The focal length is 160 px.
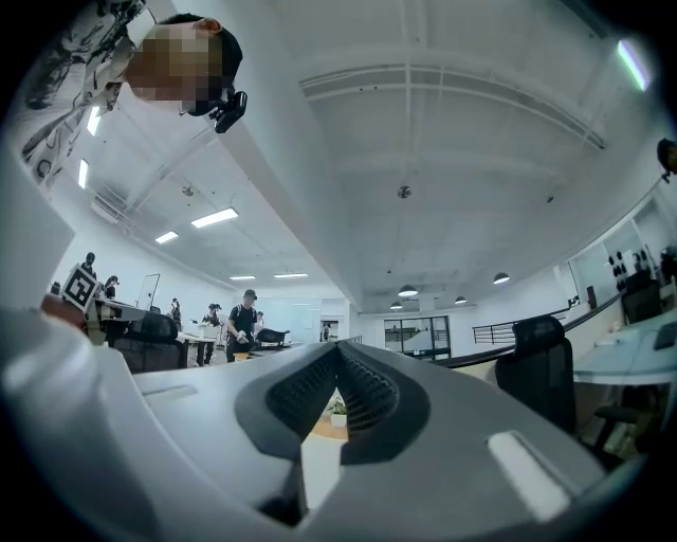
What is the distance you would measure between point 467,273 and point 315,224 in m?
6.397

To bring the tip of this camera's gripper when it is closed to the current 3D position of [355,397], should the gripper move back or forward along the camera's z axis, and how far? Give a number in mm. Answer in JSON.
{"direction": "back", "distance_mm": 22}

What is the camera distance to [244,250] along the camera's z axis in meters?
4.802

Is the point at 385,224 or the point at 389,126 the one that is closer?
the point at 389,126

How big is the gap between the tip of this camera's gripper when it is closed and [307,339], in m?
5.585

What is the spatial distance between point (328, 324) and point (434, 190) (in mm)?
4873

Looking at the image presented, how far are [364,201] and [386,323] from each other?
5.155 meters

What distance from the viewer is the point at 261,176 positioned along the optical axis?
38.55 inches

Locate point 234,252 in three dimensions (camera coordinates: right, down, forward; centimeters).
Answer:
(-356.4, -42.3, 489.4)

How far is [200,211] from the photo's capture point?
3.074 meters

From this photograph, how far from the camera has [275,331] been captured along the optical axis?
1.348 meters

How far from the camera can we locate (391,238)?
3947 mm

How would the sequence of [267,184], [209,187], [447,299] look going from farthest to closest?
[447,299] → [209,187] → [267,184]

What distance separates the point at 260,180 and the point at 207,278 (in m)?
5.785

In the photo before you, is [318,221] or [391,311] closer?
[318,221]

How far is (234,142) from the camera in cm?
71.8

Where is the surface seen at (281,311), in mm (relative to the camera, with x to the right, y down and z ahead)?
(-2055, 1689, 5472)

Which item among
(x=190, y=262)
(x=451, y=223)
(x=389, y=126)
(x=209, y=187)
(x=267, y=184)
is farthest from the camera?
(x=190, y=262)

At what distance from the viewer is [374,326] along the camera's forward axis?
628.9 cm

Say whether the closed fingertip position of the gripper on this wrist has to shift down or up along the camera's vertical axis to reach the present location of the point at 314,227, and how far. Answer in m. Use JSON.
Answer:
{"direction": "up", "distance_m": 0.461}

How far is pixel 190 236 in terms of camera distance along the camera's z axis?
3.931m

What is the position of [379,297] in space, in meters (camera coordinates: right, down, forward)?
(1.693, 1.393, 6.556)

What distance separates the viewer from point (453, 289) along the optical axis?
19.234 ft

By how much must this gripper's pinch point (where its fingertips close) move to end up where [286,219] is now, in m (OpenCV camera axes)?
(-0.491, -0.480, 1.336)

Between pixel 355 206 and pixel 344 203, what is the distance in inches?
9.63

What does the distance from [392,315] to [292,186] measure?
625.2 centimetres

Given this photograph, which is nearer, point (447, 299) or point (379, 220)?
point (379, 220)
